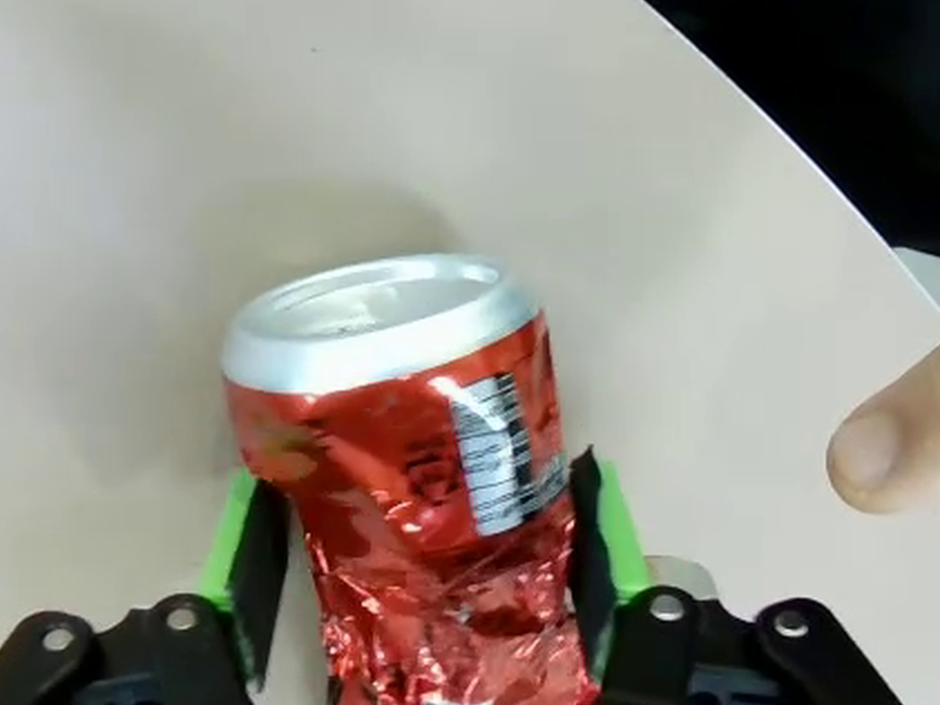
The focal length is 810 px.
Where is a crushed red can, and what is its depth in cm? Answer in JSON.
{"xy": [394, 400], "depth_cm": 11.1}
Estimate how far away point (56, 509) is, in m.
0.145
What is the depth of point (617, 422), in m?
0.171
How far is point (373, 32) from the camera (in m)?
0.144
